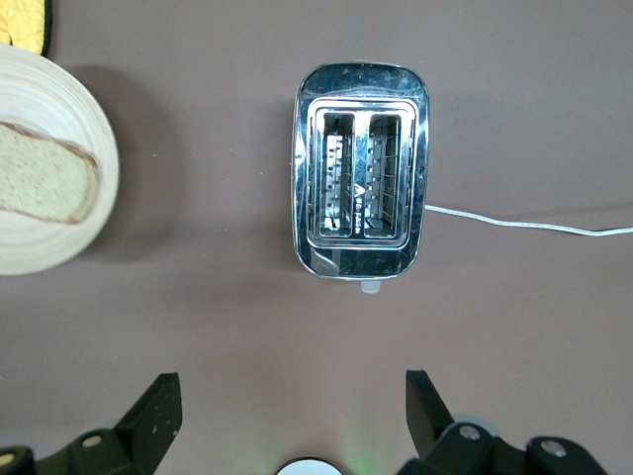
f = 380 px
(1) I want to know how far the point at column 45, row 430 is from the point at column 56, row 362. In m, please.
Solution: 0.142 m
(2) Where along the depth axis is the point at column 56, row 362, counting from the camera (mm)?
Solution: 679 mm
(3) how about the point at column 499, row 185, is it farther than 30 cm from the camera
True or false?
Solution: true
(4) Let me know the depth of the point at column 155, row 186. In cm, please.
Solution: 62.1 cm
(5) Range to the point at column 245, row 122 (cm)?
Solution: 60.1 cm
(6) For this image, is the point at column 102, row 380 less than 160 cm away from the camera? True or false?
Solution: true
